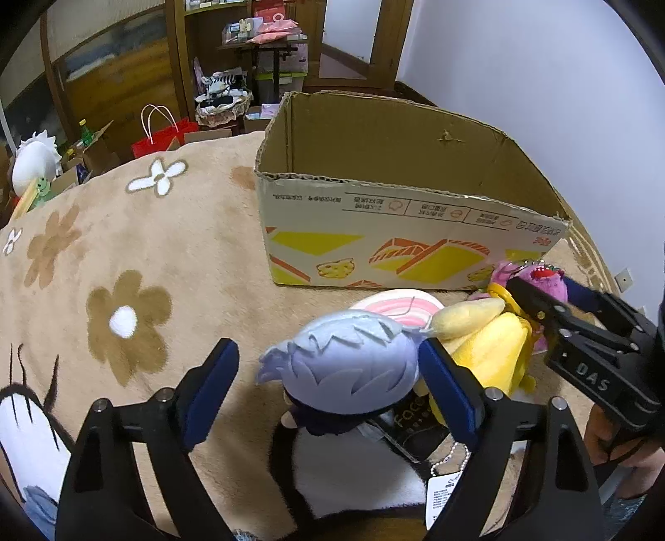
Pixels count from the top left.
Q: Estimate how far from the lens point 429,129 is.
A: 8.7 in
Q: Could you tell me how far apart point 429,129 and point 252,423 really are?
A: 12.0 in
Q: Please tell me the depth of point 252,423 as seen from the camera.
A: 6.0 in
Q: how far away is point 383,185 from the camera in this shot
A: 4.7 in
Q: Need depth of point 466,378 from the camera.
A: 2.9 in
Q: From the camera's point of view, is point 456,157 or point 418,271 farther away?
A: point 456,157
